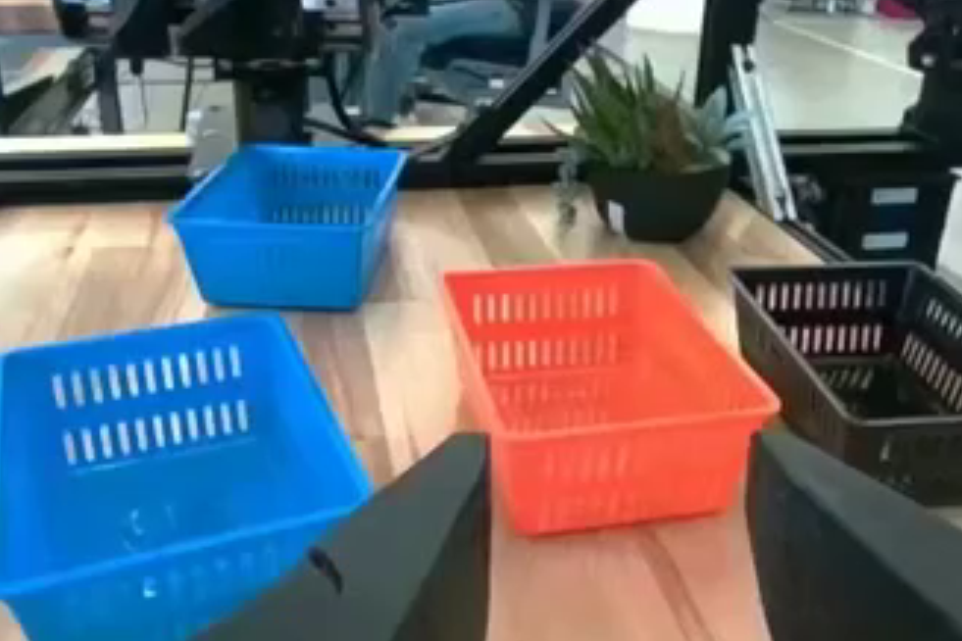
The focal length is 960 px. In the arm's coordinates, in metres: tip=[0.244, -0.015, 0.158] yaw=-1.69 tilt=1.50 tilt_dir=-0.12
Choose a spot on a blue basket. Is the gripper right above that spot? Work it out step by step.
Blue basket: pixel (175, 471)
Where the gripper would land: below the image
Error right in the image ≈ -0.165 m
Error up in the image ≈ 0.257 m
Image right, in the arm's axes = (cos(yaw), sin(yaw)) = (cos(-1.69), sin(-1.69)) = (-0.119, -0.993)
Image up, in the arm's axes = (-sin(yaw), cos(yaw)) = (0.993, -0.119)
Move = error right × image right + error up × image up = -0.165 × (-0.119, -0.993) + 0.257 × (0.993, -0.119) = (0.275, 0.133) m
New position = tip + move = (0.244, -0.015) + (0.275, 0.133) = (0.519, 0.118) m
Distance to move = √(0.275² + 0.133²) = 0.305 m
Lined up (within 0.02 m)? 0.305 ≥ 0.02, so no
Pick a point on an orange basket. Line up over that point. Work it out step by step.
Orange basket: pixel (628, 442)
Where the gripper would land: below the image
Error right in the image ≈ 0.026 m
Error up in the image ≈ 0.218 m
Image right, in the arm's axes = (cos(yaw), sin(yaw)) = (cos(-1.69), sin(-1.69)) = (-0.119, -0.993)
Image up, in the arm's axes = (-sin(yaw), cos(yaw)) = (0.993, -0.119)
Move = error right × image right + error up × image up = 0.026 × (-0.119, -0.993) + 0.218 × (0.993, -0.119) = (0.213, -0.052) m
New position = tip + move = (0.244, -0.015) + (0.213, -0.052) = (0.457, -0.067) m
Distance to move = √(0.213² + (-0.052)²) = 0.219 m
Lined up before the move (within 0.02 m)? 0.219 ≥ 0.02, so no
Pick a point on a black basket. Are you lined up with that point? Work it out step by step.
Black basket: pixel (907, 380)
Where the gripper would land: below the image
Error right in the image ≈ 0.192 m
Error up in the image ≈ 0.361 m
Image right, in the arm's axes = (cos(yaw), sin(yaw)) = (cos(-1.69), sin(-1.69)) = (-0.119, -0.993)
Image up, in the arm's axes = (-sin(yaw), cos(yaw)) = (0.993, -0.119)
Move = error right × image right + error up × image up = 0.192 × (-0.119, -0.993) + 0.361 × (0.993, -0.119) = (0.336, -0.234) m
New position = tip + move = (0.244, -0.015) + (0.336, -0.234) = (0.580, -0.249) m
Distance to move = √(0.336² + (-0.234)²) = 0.409 m
Lined up (within 0.02 m)? 0.409 ≥ 0.02, so no
